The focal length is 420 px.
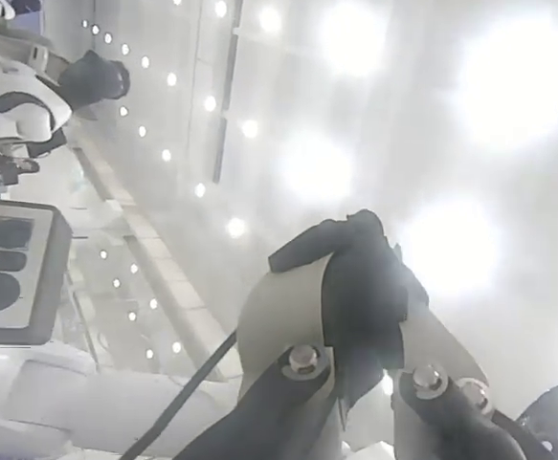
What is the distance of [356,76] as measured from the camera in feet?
16.740

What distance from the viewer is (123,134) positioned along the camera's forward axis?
27.609ft

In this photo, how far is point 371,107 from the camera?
16.274 ft

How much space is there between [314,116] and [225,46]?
191.4cm

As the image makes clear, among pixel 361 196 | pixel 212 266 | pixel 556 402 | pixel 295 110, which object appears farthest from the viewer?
pixel 212 266

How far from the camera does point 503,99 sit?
153.63 inches

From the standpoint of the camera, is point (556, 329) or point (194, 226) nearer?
point (556, 329)

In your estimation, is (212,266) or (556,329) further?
(212,266)

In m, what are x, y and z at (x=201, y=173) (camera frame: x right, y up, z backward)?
(-1.072, 0.827, -7.129)

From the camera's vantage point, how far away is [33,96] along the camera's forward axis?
2.027 meters

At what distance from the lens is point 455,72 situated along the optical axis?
13.991 ft

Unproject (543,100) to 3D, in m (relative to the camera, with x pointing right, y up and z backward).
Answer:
(2.471, 1.213, -3.646)

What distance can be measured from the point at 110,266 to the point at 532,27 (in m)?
6.679

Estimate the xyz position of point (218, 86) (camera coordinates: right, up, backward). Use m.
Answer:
(-0.744, 2.024, -6.716)

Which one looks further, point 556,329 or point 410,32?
point 410,32

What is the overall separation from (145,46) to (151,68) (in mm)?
368

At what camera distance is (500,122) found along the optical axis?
154.48 inches

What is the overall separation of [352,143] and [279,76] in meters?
1.479

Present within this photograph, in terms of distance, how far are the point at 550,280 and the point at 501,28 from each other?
2.509 m

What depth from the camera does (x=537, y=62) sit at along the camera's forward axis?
3.695m

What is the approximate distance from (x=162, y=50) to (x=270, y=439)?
26.660 feet

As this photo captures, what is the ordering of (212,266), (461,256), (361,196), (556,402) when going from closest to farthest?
1. (556,402)
2. (461,256)
3. (361,196)
4. (212,266)

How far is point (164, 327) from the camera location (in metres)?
6.831
